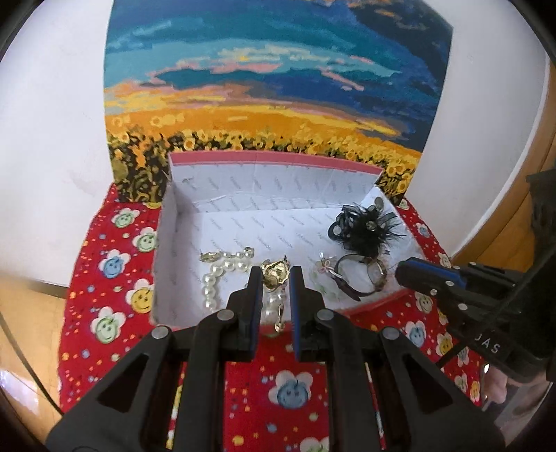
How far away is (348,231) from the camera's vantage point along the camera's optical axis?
0.816ft

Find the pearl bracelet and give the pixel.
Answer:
[222, 275]

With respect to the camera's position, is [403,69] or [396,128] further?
[396,128]

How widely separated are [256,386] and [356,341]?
0.429 ft

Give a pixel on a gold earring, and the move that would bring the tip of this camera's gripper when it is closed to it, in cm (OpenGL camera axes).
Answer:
(275,273), offset (0.1, 0.3, 0.0)

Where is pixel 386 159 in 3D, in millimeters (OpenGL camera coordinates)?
(182, 101, -301)

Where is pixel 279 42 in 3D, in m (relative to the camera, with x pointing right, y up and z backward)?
(0.006, 0.197, -0.173)

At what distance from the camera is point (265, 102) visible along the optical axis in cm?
21.8

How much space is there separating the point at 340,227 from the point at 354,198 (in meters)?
0.07

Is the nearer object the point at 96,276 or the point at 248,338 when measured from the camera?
the point at 248,338

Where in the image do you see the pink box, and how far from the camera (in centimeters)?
[163,250], 17.8 centimeters

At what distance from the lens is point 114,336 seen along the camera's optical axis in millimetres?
134

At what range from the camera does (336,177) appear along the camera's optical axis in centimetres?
26.9

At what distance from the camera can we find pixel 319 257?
0.25m

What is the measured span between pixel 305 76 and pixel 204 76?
4.48 inches

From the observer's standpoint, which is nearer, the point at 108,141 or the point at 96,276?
the point at 96,276

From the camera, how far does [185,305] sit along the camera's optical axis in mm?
176

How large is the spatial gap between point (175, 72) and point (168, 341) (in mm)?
243

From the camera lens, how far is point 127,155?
0.21 m

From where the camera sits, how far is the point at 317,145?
0.27m
